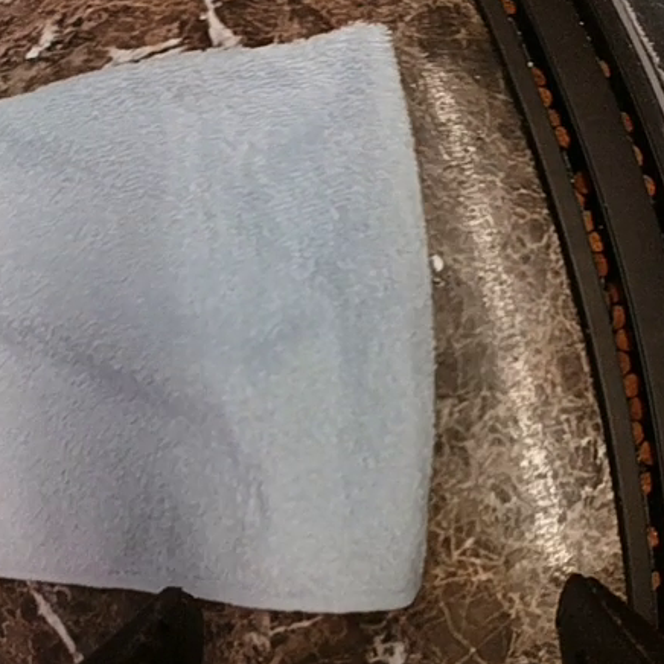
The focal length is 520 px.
The horizontal and vertical correction to target the pale blue towel at [163, 340] is 2.6 inches to the left and 0.9 inches up.
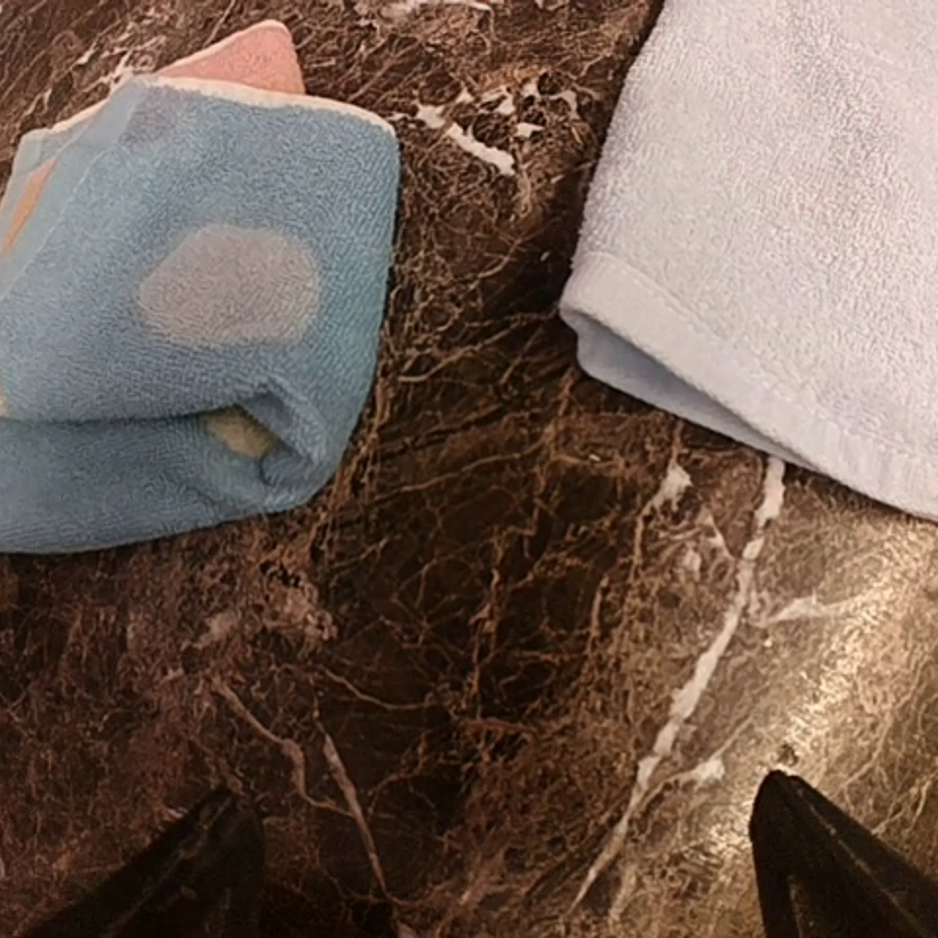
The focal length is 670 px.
The horizontal and vertical correction to target the cloth at [143, 366] is 3.2 inches to the left and 2.1 inches up.
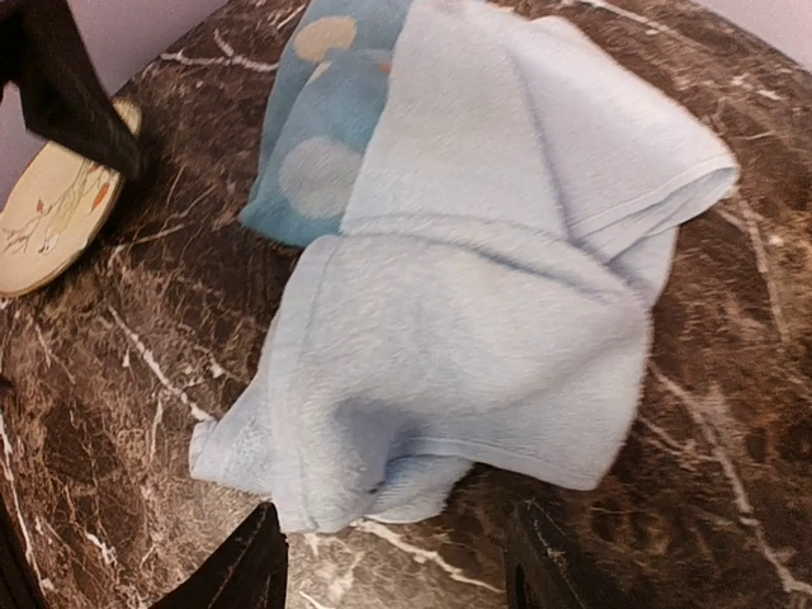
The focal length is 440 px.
The horizontal and vertical correction to target the cloth at [470, 324] is 0.8 inches to the right and 1.1 inches up.
